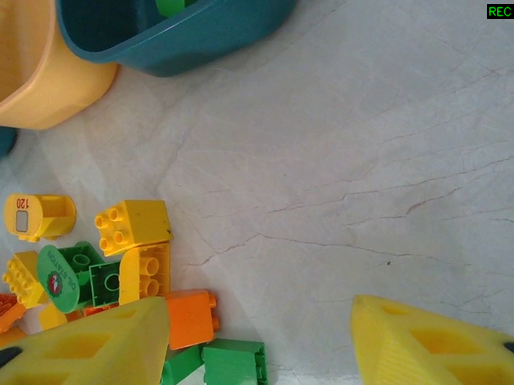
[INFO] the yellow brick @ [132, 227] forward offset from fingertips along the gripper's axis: 11.1 cm.
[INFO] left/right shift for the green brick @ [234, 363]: 1.3 cm left.
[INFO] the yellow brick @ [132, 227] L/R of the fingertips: Left.
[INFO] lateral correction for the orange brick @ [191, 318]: 4.2 cm left.
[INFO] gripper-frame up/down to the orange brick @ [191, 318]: 9.0 cm down.
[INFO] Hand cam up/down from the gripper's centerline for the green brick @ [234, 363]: Down.
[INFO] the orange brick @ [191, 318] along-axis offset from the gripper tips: 7.9 cm.
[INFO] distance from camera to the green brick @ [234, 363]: 19.6 cm.
